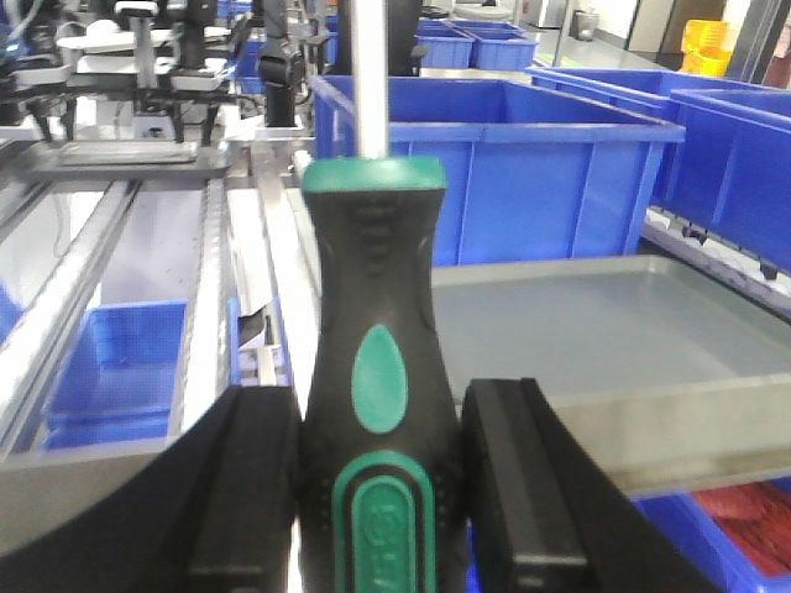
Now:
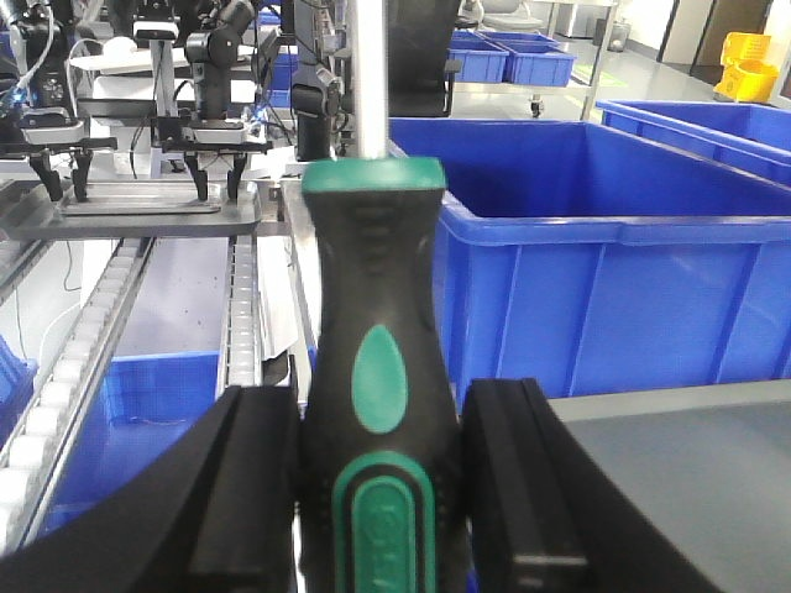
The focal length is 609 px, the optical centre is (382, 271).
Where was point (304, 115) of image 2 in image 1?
[271, 85]
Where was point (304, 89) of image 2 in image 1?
[271, 61]
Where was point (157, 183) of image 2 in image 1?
[139, 142]
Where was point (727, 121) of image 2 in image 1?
[642, 83]
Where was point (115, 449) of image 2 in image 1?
[105, 388]
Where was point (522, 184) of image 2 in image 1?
hidden
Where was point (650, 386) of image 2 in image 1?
[523, 261]
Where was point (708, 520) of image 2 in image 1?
[542, 331]
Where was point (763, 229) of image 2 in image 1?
[594, 132]
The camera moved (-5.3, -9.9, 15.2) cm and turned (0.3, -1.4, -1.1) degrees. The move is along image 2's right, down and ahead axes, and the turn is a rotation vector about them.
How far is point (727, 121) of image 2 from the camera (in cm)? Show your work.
Same point in image 1: (642, 83)
Lens distortion: small
Without the rotation = (642, 83) rotated by (-0.3, 1.4, 1.1) degrees = (663, 90)
Parallax in x = 663 - 727 = -64 px
Pixels from centre = 663 - 382 = 281 px
Depth = (focal length × move right - pixels from centre × move ahead) / parallax = (609 × (-5.3) - 281 × 15.2) / (-64) = (-3227.7 - 4271.2) / (-64) = -7498.9 / (-64) = 117.2 cm
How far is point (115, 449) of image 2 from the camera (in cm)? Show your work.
Same point in image 1: (105, 388)
Lens distortion: small
Without the rotation = (105, 388) rotated by (-0.3, 1.4, 1.1) degrees = (120, 385)
Parallax in y = 385 - 449 = -64 px
Pixels from centre = 385 - 271 = 114 px
Depth = (focal length × move down - pixels from centre × move ahead) / parallax = (609 × (-9.9) - 114 × 15.2) / (-64) = (-6029.1 - 1732.8) / (-64) = -7761.9 / (-64) = 121.3 cm
